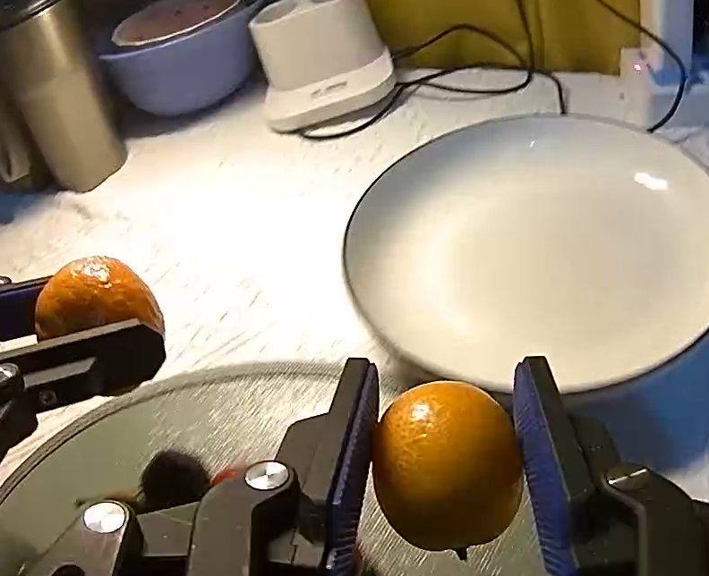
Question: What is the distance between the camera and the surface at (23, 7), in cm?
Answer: I'd say 29 cm.

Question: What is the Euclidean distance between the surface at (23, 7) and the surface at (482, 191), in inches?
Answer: Looks like 13 in.

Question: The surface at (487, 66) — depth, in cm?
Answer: Estimated at 40 cm.

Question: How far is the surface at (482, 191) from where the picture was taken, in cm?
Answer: 28 cm or so.

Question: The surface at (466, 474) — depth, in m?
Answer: It's roughly 0.10 m from the lens.

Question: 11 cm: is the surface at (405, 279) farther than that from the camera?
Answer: Yes.

